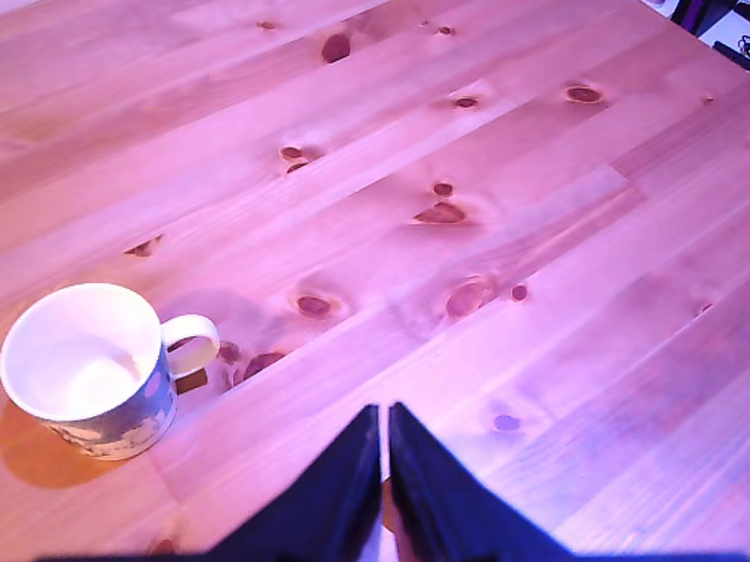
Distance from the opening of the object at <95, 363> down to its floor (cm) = 8.0
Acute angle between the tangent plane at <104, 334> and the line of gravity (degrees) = 6
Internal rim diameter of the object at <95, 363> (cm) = 7.7
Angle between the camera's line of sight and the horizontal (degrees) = 57
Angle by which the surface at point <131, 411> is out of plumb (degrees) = 2
